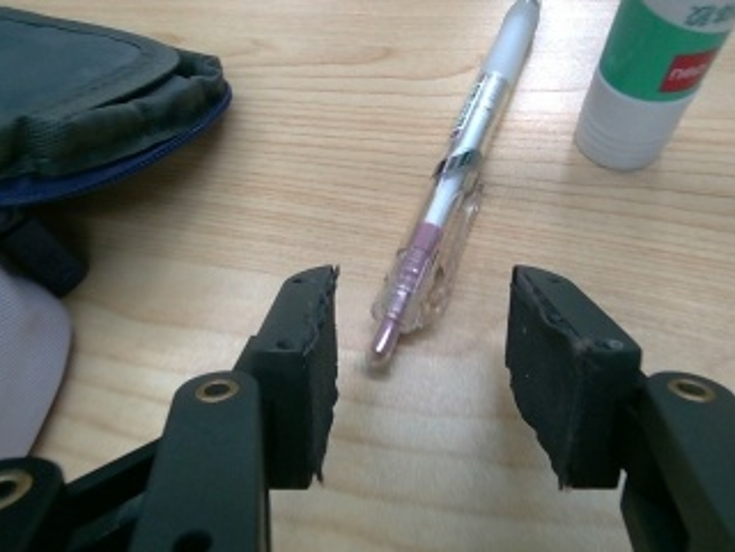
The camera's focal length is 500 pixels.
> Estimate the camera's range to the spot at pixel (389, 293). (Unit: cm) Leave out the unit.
12.5
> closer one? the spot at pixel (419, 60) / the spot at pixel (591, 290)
spot at pixel (591, 290)
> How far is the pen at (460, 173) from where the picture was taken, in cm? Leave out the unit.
13.7
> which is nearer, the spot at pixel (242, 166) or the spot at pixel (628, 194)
spot at pixel (628, 194)
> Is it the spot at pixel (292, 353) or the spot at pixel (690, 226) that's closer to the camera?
spot at pixel (292, 353)
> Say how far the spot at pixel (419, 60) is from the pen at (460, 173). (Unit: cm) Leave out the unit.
6.0
